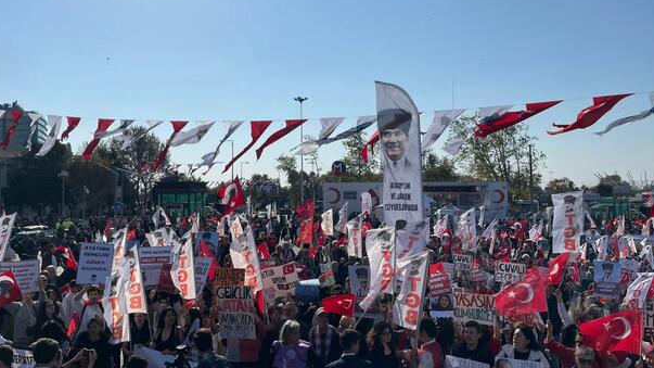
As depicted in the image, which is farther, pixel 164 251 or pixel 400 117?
pixel 164 251

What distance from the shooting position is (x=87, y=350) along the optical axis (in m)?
7.67

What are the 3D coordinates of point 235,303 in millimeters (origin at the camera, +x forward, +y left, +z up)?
(8873, 1140, -1493)

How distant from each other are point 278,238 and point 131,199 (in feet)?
163

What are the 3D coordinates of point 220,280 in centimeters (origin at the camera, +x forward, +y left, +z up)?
(907, 136, -123)

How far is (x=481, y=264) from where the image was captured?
17550 mm

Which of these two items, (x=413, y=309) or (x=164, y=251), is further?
(x=164, y=251)

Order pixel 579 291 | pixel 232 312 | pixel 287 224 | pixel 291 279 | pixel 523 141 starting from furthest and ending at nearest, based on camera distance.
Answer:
1. pixel 523 141
2. pixel 287 224
3. pixel 579 291
4. pixel 291 279
5. pixel 232 312

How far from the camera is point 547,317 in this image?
9919 millimetres

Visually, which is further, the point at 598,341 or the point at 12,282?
the point at 12,282

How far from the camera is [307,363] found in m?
7.87

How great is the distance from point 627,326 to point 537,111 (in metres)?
6.17

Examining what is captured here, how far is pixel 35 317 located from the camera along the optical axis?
9.57 metres

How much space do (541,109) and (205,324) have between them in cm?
713

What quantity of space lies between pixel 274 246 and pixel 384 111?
1481 centimetres

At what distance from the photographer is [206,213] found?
50950 millimetres

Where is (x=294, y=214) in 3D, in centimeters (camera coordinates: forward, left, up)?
(4265, 196, -183)

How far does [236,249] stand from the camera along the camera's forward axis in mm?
10971

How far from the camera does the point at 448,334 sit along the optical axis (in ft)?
27.3

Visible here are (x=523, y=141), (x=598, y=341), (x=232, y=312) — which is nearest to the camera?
(x=598, y=341)

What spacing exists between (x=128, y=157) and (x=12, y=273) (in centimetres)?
6396

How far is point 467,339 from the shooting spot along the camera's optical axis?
295 inches

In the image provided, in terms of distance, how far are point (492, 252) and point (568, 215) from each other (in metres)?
7.45
